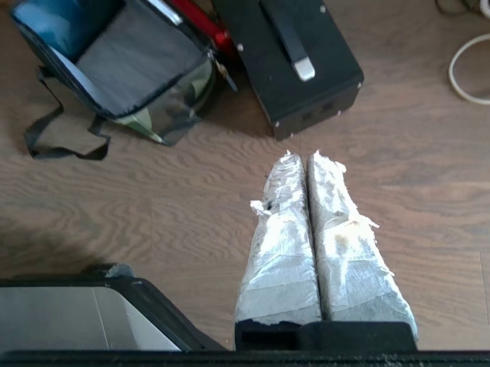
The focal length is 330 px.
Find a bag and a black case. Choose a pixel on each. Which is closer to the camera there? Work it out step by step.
Bag: at (121, 49), depth ≈ 70.4 cm
Black case: at (300, 102), depth ≈ 52.1 cm
Compare the depths: 52.1 < 70.4
Answer: black case
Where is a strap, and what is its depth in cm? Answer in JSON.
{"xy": [51, 152], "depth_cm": 68.3}
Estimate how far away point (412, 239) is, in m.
0.612
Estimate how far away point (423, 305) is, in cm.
59.5
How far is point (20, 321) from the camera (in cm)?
38.6
